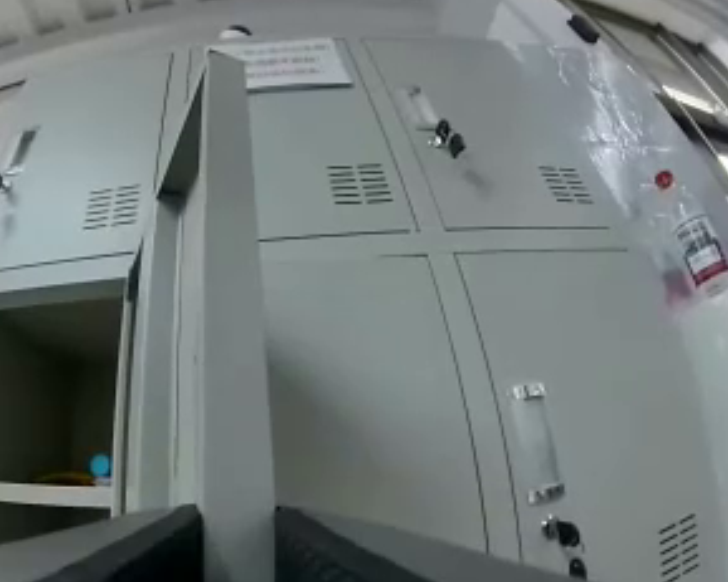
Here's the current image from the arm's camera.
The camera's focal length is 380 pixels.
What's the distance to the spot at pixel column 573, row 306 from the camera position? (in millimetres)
425 mm or so.
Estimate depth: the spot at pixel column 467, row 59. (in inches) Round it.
About 25 in from the camera.
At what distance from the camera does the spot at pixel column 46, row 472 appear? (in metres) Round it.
I'd say 0.44 m.
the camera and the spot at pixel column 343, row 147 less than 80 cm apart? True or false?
True
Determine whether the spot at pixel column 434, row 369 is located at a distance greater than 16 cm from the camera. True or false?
True
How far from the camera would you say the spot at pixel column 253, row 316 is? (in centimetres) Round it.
I'd say 12 cm.
